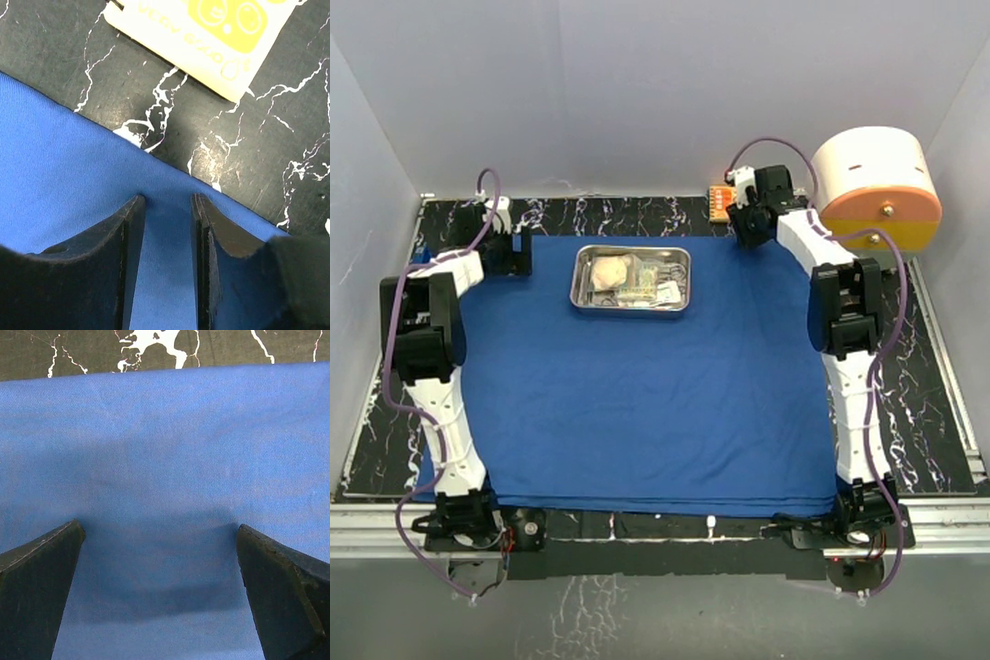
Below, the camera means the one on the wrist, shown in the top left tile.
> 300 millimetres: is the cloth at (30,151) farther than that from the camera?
Nope.
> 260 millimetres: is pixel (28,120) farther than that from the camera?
Nope.
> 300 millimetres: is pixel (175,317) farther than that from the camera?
Nope.
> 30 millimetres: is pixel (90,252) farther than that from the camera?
Yep.
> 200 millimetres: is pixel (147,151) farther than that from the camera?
Nope.
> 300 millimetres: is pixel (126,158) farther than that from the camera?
Nope.
